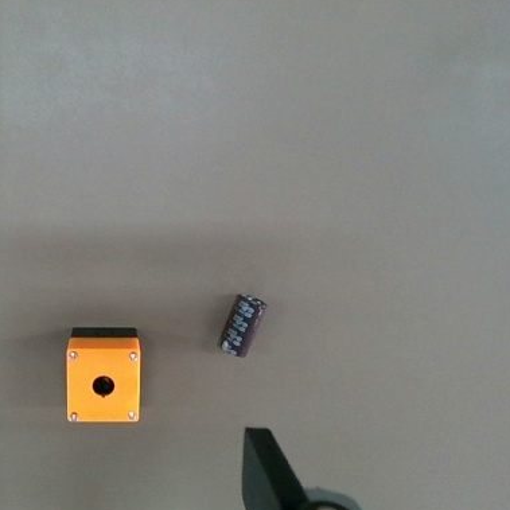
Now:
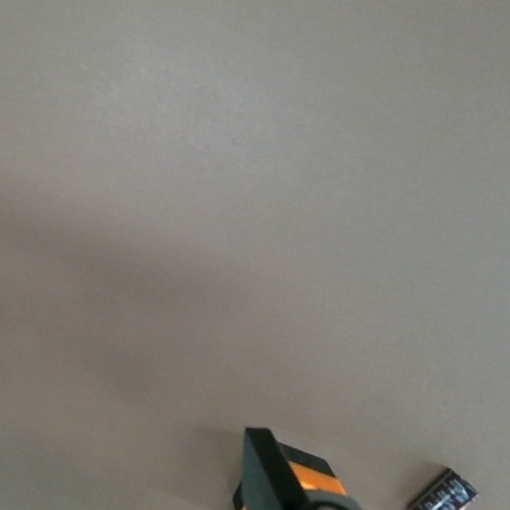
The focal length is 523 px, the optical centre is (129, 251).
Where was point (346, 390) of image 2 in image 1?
[123, 260]
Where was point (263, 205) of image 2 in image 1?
out of view
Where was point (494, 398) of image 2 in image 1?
[250, 219]
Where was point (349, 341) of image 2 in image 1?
[104, 217]
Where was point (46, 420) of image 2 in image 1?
out of view
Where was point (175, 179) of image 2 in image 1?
out of view
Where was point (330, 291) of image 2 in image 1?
[68, 181]
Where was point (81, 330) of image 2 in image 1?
out of view
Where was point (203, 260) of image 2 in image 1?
out of view
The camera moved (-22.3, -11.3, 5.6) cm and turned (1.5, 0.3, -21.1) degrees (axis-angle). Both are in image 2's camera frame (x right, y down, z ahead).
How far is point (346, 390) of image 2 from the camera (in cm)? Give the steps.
Match in image 1: (123, 260)
Lens distortion: small
With the camera's turn undone = (123, 260) rotated by (-1.5, -0.3, 21.1) degrees = (115, 270)
Parallax in x = 115 - 346 = -231 px
Pixels from centre = 115 - 129 = -14 px
Depth = (focal length · move right - pixels from centre · move ahead) / parallax = (523 · (-22.3) - (-14) · 5.6) / (-231) = (-11662.9 - (-78.4)) / (-231) = -11584.5 / (-231) = 50.1 cm
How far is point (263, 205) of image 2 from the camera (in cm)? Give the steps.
Match in image 1: out of view, so can't triangulate
Depth ≈ 46.7 cm
